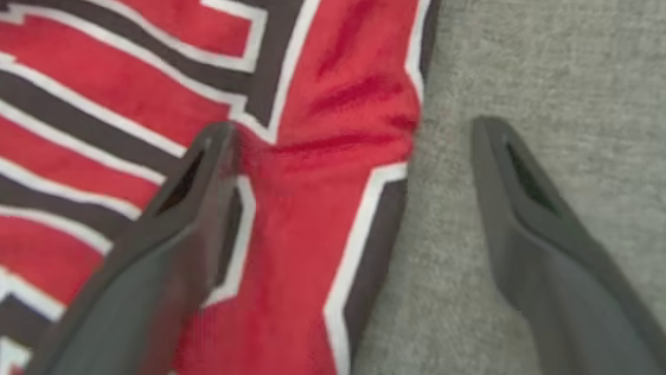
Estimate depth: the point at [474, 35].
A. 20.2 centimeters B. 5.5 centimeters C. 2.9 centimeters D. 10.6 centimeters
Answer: D. 10.6 centimeters
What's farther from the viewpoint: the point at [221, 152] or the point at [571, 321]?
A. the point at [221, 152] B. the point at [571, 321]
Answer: A. the point at [221, 152]
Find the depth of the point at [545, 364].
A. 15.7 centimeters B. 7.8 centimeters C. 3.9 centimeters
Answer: B. 7.8 centimeters
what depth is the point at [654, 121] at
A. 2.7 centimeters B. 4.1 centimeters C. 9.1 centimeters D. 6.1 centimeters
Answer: C. 9.1 centimeters
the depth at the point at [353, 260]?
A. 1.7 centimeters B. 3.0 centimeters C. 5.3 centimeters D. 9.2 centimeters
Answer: D. 9.2 centimeters
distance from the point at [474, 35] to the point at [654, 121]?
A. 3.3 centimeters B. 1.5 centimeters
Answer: A. 3.3 centimeters
